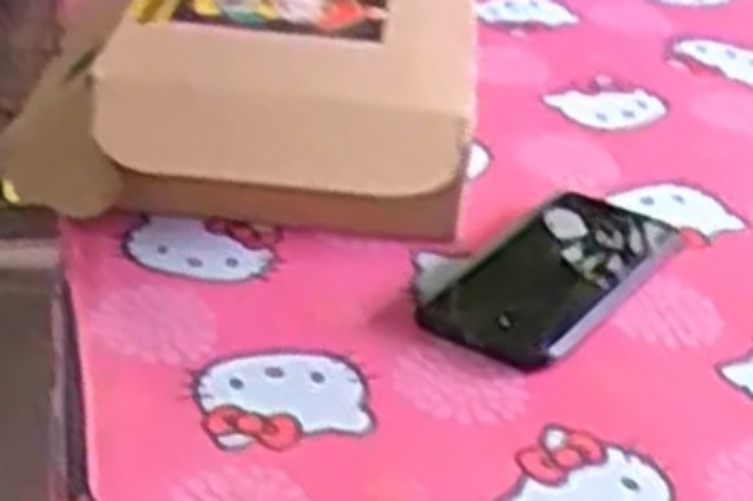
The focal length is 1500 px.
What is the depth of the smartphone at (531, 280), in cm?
79.5
